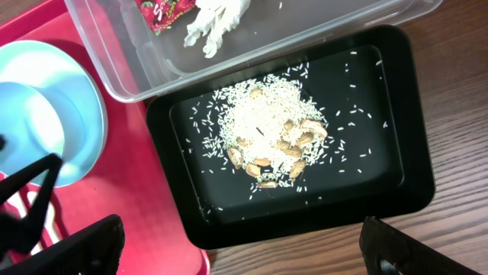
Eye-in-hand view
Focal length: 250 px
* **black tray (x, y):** [396, 168]
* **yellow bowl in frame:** no
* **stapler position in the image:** no stapler in this image
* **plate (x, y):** [80, 99]
